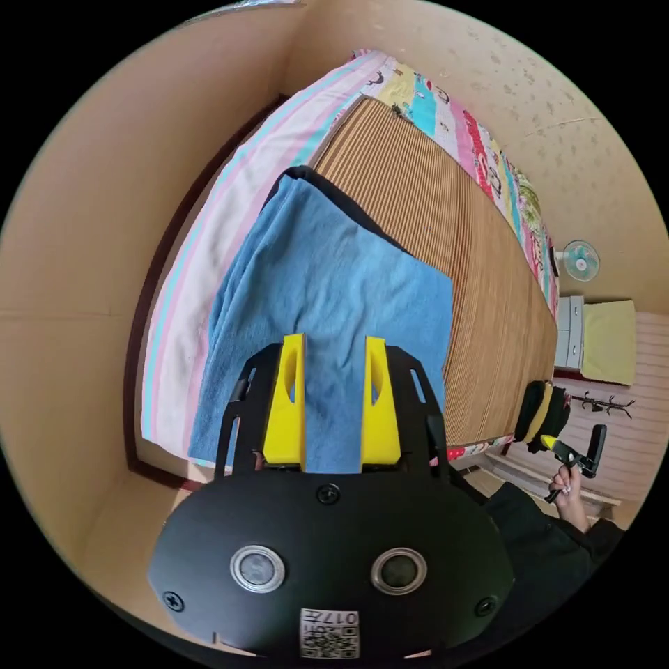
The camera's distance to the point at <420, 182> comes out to 337 mm.
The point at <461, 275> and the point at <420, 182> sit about 245 mm from each other.
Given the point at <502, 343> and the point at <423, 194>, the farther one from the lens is the point at <502, 343>.
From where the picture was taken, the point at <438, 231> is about 371 mm away.
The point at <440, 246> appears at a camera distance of 375 mm.
